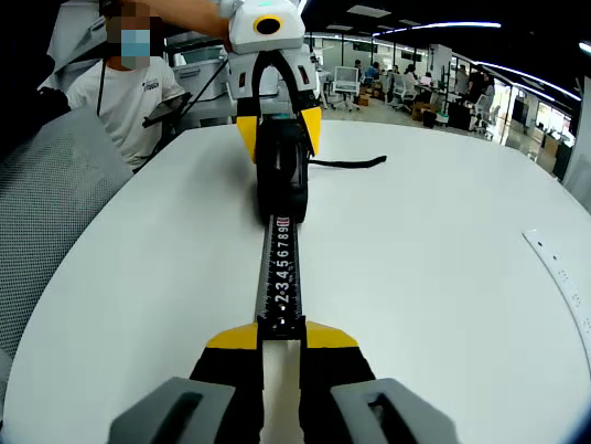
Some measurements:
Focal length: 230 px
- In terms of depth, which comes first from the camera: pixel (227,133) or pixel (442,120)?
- Pixel (227,133).
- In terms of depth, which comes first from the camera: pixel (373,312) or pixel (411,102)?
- Pixel (373,312).
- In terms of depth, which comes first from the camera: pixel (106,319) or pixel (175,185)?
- Pixel (106,319).
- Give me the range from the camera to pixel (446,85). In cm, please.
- 346.6 centimetres.
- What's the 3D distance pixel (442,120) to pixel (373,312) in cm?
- 476.6 centimetres.
